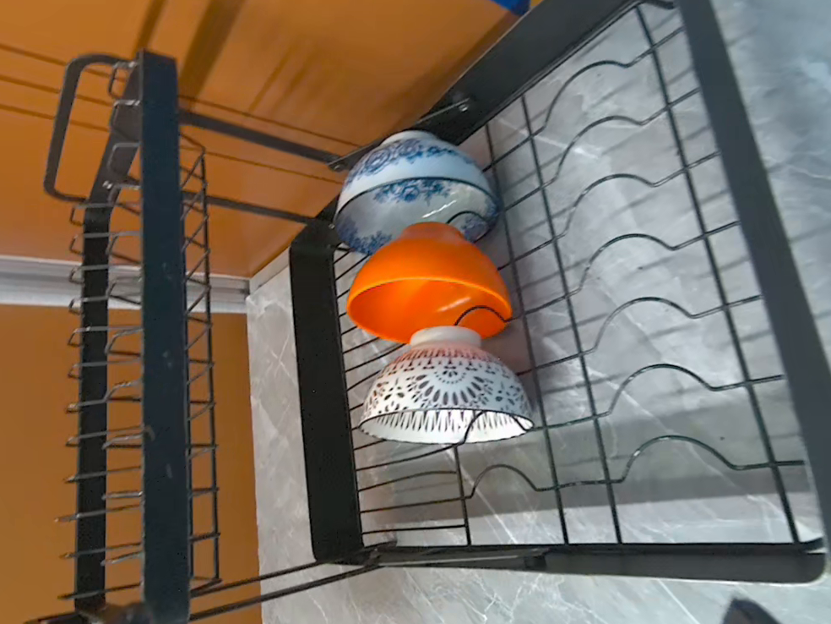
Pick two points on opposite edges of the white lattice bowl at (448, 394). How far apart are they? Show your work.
Actual size ≈ 9.0 cm
Edges: (372, 385), (520, 385)
Apparent size = 520 - 372 = 148 px
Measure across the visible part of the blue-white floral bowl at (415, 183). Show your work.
Actual size ≈ 9.9 cm
Edges: (339, 199), (488, 179)
Apparent size = √((488 - 339)² + (199 - 179)²) = 150 px
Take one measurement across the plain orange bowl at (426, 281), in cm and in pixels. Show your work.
Actual size ≈ 9.6 cm
Edges: (351, 287), (500, 276)
Apparent size = √((500 - 351)² + (287 - 276)²) = 149 px
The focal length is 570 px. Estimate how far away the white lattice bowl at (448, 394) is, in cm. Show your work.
Depth = focal length · actual size / apparent size = 570 · 9.0 / 148 = 34.7 cm
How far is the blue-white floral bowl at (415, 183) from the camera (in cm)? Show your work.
Depth = focal length · actual size / apparent size = 570 · 9.9 / 150 = 37.6 cm
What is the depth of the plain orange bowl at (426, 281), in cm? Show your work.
Depth = focal length · actual size / apparent size = 570 · 9.6 / 149 = 36.7 cm
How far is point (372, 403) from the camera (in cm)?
35.0
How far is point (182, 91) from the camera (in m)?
0.45
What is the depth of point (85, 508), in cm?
39.9
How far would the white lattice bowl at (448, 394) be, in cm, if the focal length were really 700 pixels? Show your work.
Depth = focal length · actual size / apparent size = 700 · 9.0 / 148 = 42.6 cm
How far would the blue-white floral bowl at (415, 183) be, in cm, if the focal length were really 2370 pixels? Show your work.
Depth = focal length · actual size / apparent size = 2370 · 9.9 / 150 = 156.4 cm
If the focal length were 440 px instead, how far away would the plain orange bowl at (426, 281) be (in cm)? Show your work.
Depth = focal length · actual size / apparent size = 440 · 9.6 / 149 = 28.3 cm
